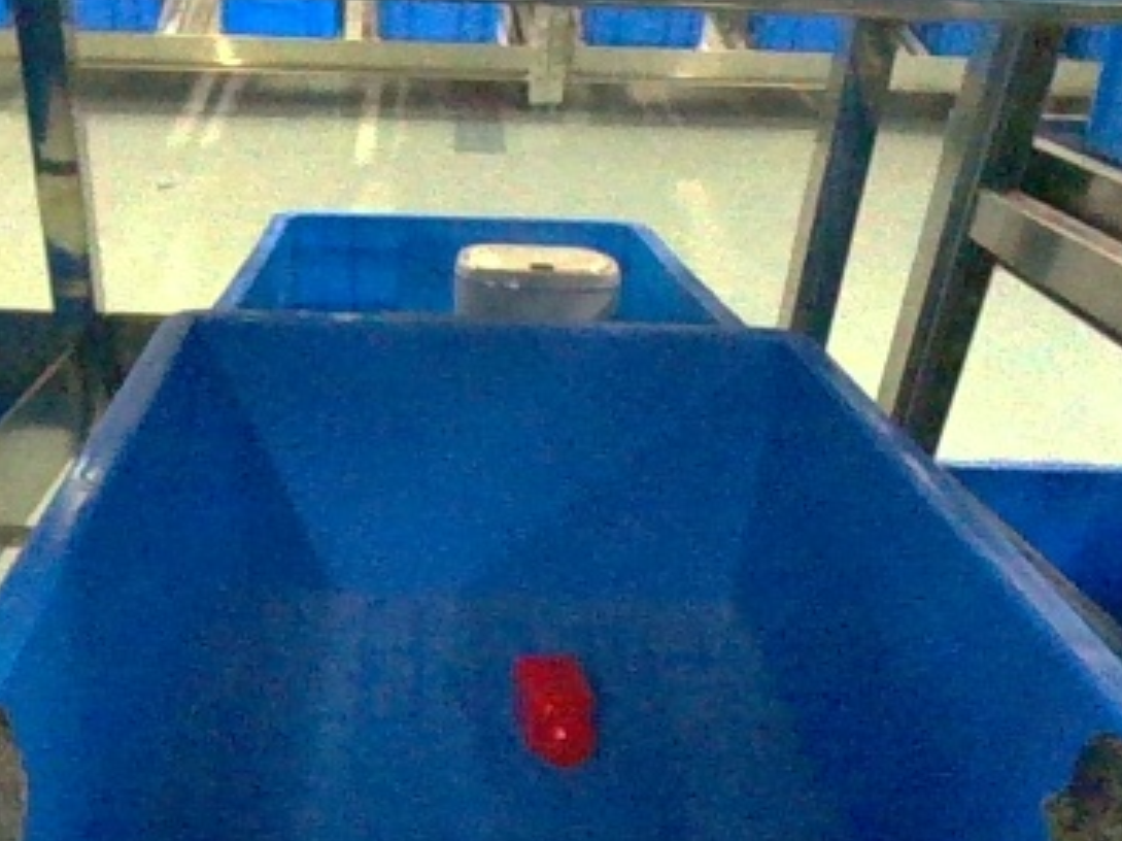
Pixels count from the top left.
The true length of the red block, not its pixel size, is 0.057m.
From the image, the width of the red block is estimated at 0.038m.
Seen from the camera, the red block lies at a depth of 0.593m.
